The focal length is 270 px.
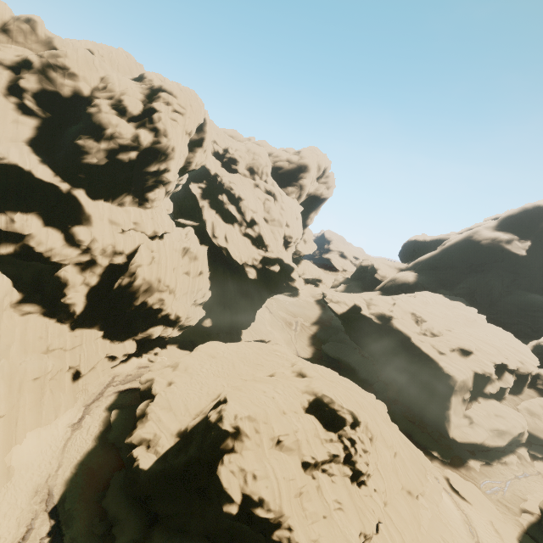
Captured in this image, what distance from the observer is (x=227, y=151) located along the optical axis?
2584 inches

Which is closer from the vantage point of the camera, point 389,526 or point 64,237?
point 389,526

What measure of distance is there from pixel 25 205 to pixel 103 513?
101 ft

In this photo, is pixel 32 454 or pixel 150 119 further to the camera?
pixel 150 119

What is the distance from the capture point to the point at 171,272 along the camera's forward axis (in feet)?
125

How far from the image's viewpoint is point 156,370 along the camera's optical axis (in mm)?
31172

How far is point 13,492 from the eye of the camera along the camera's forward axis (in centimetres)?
1984

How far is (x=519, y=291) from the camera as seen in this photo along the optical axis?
209 ft

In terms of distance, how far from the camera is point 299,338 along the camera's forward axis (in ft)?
243

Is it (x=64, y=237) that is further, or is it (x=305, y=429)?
(x=64, y=237)

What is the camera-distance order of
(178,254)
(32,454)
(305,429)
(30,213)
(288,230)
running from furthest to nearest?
1. (288,230)
2. (178,254)
3. (30,213)
4. (32,454)
5. (305,429)

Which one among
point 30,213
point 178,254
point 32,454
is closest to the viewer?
point 32,454

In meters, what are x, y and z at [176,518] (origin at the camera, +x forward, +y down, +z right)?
(18.33, 16.70, -6.44)

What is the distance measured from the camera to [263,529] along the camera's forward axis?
15.7 metres

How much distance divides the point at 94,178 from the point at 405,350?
52.8 m

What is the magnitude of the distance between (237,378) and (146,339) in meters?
16.9

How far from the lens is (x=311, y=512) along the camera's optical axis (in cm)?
1636

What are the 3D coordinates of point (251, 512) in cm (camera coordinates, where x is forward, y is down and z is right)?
(1506, 1334, -111)

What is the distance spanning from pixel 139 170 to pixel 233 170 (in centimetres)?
3248

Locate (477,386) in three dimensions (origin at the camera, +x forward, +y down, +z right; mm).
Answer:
(40781, 17268, 30905)

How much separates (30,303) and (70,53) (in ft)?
102

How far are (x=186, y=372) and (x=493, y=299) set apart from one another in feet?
232

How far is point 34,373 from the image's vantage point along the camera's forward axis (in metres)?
25.1
